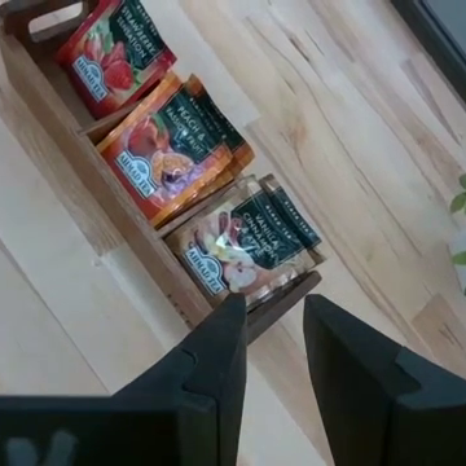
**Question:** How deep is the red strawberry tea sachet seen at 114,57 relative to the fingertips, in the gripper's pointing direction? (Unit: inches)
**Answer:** 8.1 inches.

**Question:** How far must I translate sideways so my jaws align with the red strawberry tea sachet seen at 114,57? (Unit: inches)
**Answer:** 3.6 inches to the left.

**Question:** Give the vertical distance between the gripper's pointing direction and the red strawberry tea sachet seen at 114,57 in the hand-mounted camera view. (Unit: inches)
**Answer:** 2.7 inches up.

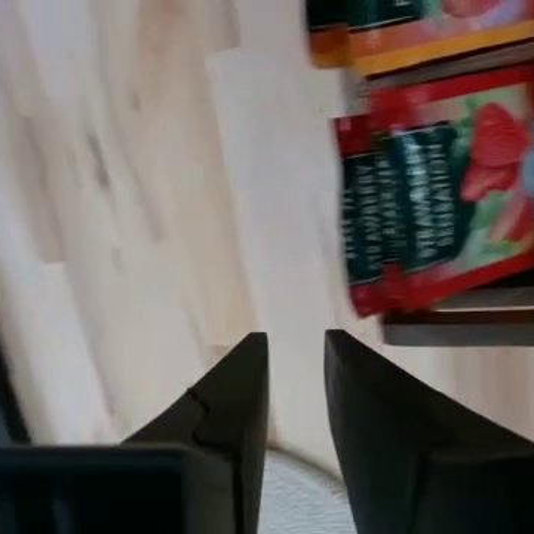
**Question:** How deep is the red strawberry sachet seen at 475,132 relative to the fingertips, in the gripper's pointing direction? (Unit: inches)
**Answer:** 2.0 inches.

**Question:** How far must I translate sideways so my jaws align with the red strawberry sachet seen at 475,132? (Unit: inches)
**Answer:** 2.2 inches to the right.

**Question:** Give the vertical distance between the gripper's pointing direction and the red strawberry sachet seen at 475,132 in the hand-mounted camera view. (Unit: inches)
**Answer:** 1.8 inches up.

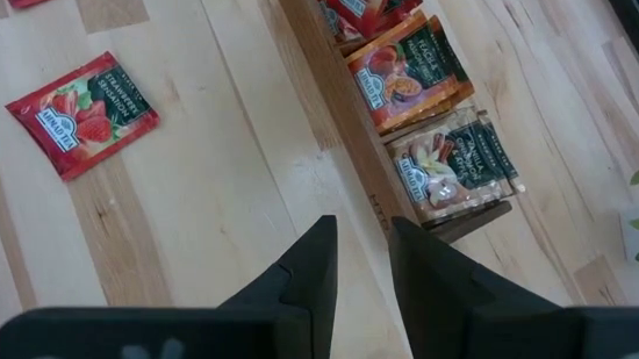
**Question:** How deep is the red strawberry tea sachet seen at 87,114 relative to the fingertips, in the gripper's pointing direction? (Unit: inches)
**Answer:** 6.4 inches.

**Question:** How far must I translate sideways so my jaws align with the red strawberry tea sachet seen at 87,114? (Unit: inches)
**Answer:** 7.1 inches to the left.

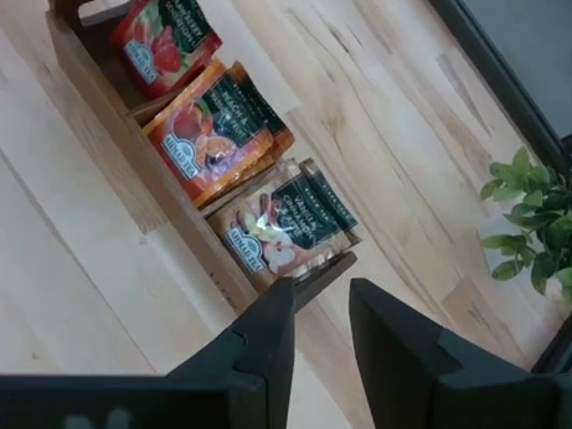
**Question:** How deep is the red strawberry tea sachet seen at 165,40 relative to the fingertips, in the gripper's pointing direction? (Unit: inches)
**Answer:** 8.0 inches.

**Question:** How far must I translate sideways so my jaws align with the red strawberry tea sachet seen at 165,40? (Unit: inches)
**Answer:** 3.6 inches to the left.

